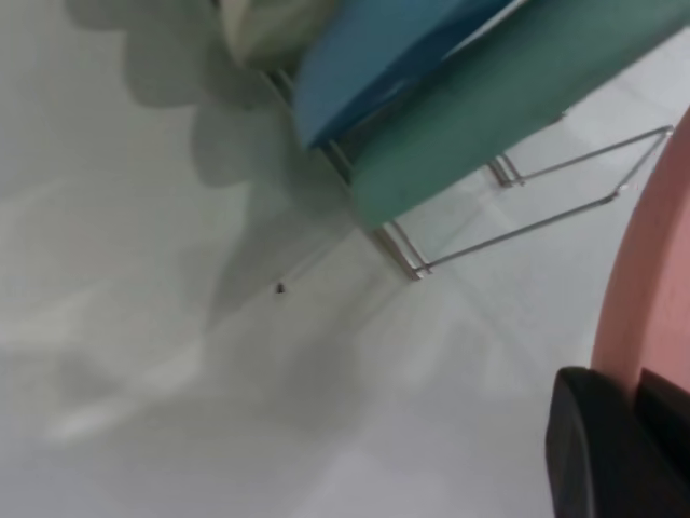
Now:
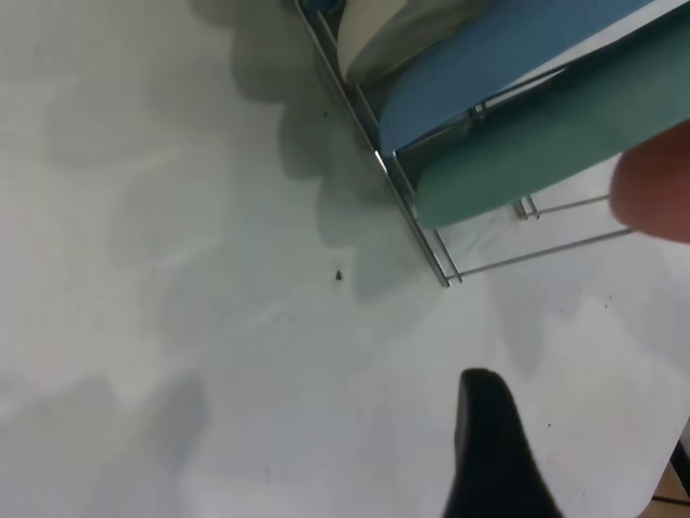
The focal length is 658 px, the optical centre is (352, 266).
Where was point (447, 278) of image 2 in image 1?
[416, 271]
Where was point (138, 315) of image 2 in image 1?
[37, 370]
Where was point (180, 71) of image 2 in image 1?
[62, 86]
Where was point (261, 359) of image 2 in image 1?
[194, 397]
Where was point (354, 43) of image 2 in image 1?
[231, 31]
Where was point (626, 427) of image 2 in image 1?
hidden
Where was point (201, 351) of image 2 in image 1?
[118, 398]
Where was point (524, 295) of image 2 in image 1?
[514, 274]
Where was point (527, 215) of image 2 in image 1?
[511, 182]
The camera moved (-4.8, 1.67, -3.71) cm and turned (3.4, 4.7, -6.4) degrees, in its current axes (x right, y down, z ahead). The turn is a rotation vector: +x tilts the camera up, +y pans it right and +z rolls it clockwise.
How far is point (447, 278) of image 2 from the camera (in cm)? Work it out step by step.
Match in image 1: (416, 271)
Lens distortion: small
Without the rotation = (416, 271) rotated by (-3.4, -4.7, 6.4) degrees = (359, 314)
Shift in x = 359 - 447 = -88 px
Pixels from centre = 359 - 352 = 7 px
Depth = (focal length * move right - pixels from centre * move ahead) / shift = (658 * (-4.8) - 7 * (-3.71)) / (-88) = (-3158.4 - (-25.97)) / (-88) = -3132.43 / (-88) = 35.6 cm
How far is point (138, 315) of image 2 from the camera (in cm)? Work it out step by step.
Match in image 1: (37, 370)
Lens distortion: small
Without the rotation = (37, 370) rotated by (-3.4, -4.7, 6.4) degrees = (-48, 375)
Shift in x = -48 - 138 = -186 px
Pixels from centre = -48 - 352 = -400 px
Depth = (focal length * move right - pixels from centre * move ahead) / shift = (658 * (-4.8) - (-400) * (-3.71)) / (-186) = (-3158.4 - 1484) / (-186) = -4642.4 / (-186) = 25.0 cm
